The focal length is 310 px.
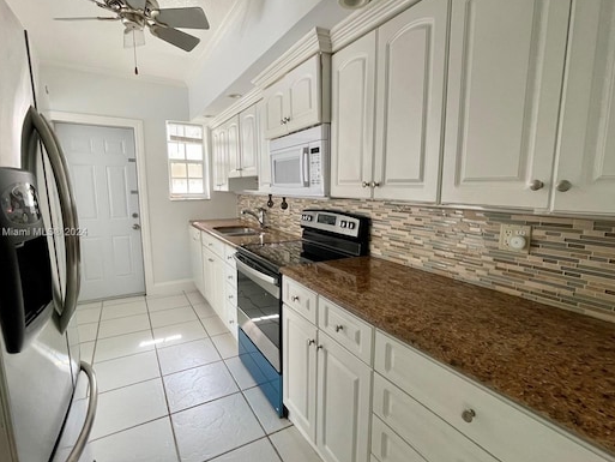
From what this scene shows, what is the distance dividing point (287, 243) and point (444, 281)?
1.38m

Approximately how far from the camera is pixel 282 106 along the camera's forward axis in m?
2.15

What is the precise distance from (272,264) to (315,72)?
3.71ft

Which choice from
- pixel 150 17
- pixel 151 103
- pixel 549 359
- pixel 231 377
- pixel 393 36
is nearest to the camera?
pixel 549 359

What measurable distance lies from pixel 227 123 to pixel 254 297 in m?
2.22

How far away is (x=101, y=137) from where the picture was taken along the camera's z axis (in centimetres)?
363

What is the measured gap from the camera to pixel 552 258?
3.68ft

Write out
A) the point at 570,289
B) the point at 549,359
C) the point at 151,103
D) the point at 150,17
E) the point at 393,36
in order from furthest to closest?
the point at 151,103
the point at 150,17
the point at 393,36
the point at 570,289
the point at 549,359

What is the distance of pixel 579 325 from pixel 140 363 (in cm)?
278

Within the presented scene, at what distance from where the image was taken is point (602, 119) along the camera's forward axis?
764mm

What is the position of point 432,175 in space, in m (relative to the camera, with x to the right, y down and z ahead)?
(0.51, -0.23, 1.24)

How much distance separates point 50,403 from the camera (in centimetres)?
84

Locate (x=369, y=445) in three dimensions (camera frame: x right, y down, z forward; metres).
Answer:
(0.24, 0.81, 1.15)

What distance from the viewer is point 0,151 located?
0.68m

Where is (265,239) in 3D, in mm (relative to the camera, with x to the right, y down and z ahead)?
(-364, 74, 2719)

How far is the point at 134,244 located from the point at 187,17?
2946mm

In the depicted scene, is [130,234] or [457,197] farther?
[130,234]

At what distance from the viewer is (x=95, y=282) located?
3.76 metres

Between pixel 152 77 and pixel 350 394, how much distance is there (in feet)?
13.1

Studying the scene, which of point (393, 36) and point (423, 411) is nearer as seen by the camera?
point (423, 411)

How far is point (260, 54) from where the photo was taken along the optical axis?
2015 mm

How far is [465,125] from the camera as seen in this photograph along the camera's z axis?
1105 mm
